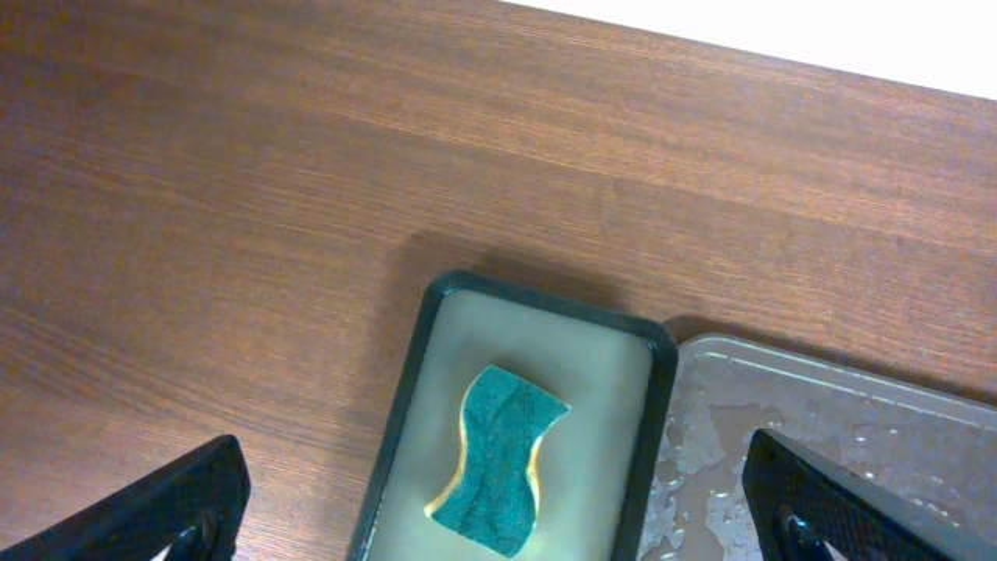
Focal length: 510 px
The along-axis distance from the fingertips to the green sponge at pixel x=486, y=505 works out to 174 mm.
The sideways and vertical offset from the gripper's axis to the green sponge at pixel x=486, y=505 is 9 mm left and 220 mm down.
